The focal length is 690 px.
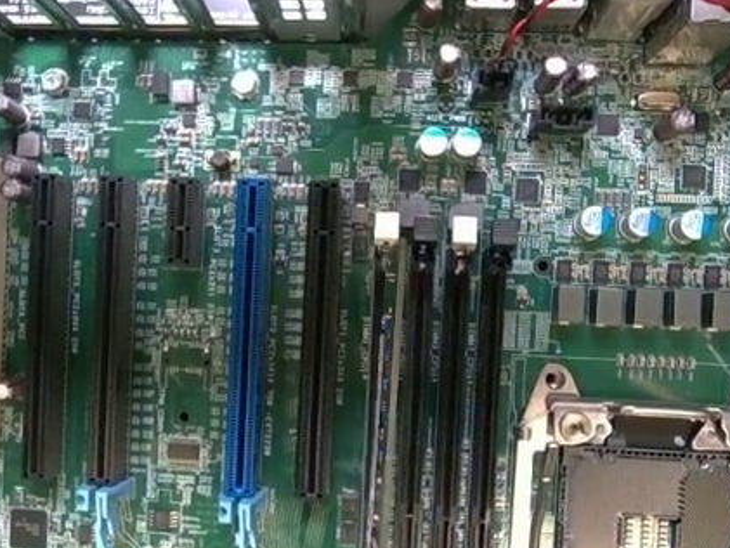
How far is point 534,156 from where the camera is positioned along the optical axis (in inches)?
7.96

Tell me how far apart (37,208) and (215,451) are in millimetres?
88

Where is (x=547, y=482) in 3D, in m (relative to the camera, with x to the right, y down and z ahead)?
(0.052, 0.060, 0.194)

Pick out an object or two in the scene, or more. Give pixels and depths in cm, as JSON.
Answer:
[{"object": "CPU socket", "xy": [652, 534], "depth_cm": 19.3}]

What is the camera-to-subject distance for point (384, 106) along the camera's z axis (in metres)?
0.20

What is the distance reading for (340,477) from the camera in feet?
0.65

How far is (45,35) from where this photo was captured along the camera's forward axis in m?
0.21

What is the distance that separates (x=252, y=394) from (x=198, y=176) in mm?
67

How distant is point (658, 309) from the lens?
7.61 inches

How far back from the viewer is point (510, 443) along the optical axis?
0.643 ft

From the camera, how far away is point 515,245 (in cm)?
18.2

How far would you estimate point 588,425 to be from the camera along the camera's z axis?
191 millimetres

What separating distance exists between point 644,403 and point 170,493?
14.0 centimetres

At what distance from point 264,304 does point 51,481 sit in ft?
0.28

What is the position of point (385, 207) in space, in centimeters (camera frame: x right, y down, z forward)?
(0.6, -1.9, 20.2)
